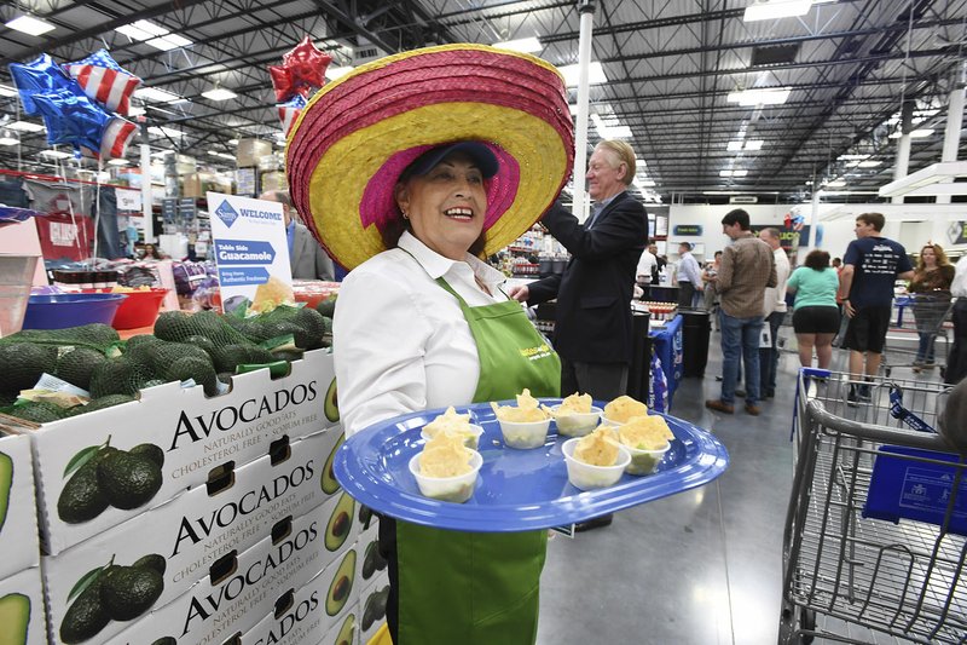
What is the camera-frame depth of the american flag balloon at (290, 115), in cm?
246.1
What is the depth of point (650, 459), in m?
0.983
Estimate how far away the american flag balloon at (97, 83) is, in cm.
222.9
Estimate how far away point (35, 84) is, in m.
2.129
